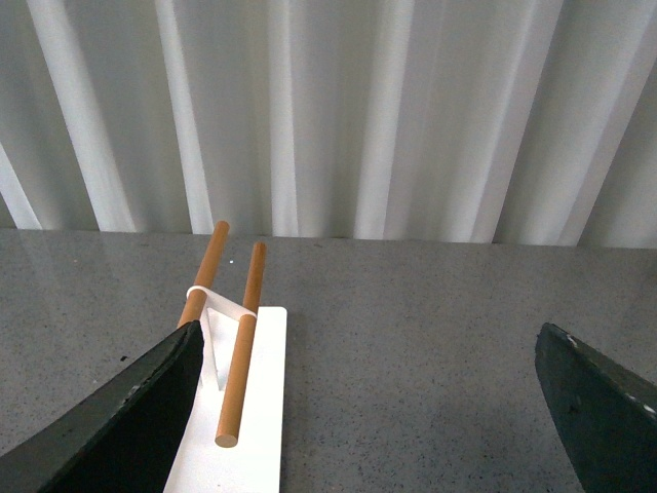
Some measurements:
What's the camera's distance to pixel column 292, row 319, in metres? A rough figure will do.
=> 0.52
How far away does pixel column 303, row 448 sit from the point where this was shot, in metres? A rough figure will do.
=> 0.37
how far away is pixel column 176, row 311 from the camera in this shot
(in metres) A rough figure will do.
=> 0.52
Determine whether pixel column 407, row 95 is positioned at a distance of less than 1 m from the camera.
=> Yes
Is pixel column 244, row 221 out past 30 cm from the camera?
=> Yes
